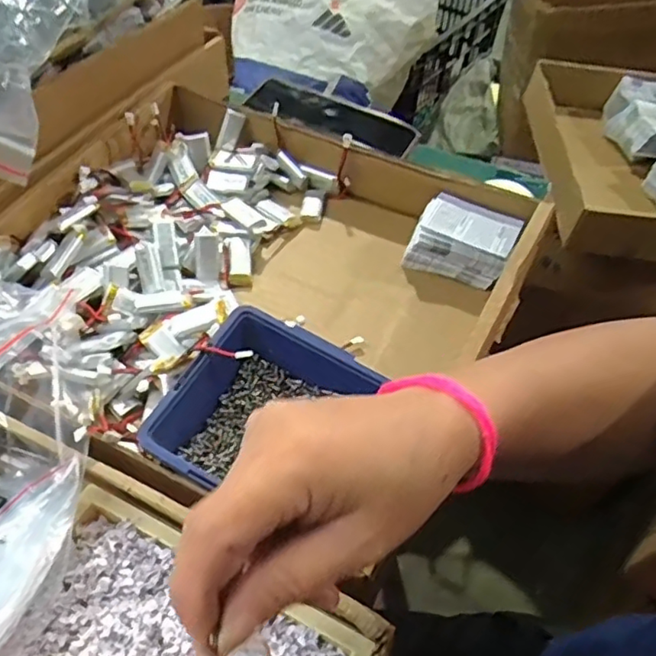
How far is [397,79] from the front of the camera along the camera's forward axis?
1.462 m

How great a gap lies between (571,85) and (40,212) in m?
0.803

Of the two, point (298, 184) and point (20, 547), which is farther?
point (298, 184)

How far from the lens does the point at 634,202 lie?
81.1 centimetres

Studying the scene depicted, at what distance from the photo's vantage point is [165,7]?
0.595m

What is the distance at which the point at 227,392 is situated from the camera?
394mm

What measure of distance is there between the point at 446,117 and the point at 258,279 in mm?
1095

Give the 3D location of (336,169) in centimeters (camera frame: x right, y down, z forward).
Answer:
(0.5, -13.8, 56.1)

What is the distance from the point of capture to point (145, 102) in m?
0.561

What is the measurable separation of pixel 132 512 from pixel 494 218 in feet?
1.186

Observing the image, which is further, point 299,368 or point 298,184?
point 298,184

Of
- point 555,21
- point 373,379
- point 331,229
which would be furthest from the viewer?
point 555,21

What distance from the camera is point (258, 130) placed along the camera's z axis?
575 millimetres

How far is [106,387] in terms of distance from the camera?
1.320 feet

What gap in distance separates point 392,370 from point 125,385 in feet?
0.635

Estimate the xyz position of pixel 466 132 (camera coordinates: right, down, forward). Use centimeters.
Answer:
(30.8, -43.3, 146.3)

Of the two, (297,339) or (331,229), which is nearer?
(297,339)

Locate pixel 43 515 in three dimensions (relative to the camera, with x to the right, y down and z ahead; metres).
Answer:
(-0.161, 0.105, 0.314)

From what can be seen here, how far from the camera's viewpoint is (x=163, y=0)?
23.49 inches

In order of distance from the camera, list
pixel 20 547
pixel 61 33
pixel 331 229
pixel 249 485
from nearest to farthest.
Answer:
pixel 249 485 → pixel 20 547 → pixel 61 33 → pixel 331 229

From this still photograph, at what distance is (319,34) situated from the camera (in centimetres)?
120.6

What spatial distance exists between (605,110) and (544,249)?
10.71 inches

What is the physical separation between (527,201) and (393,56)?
0.941 meters
